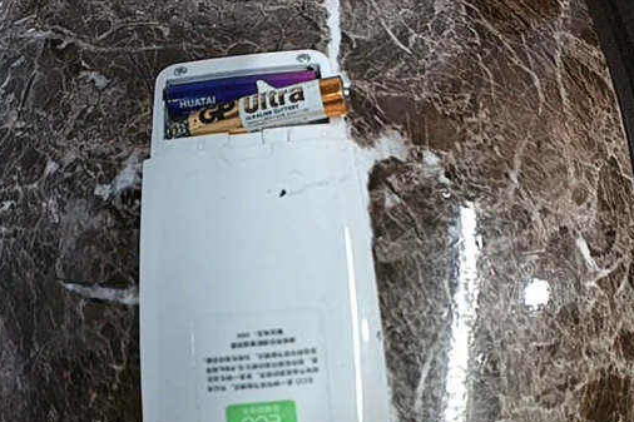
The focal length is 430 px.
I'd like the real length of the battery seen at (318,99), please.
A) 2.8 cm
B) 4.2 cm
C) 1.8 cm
B
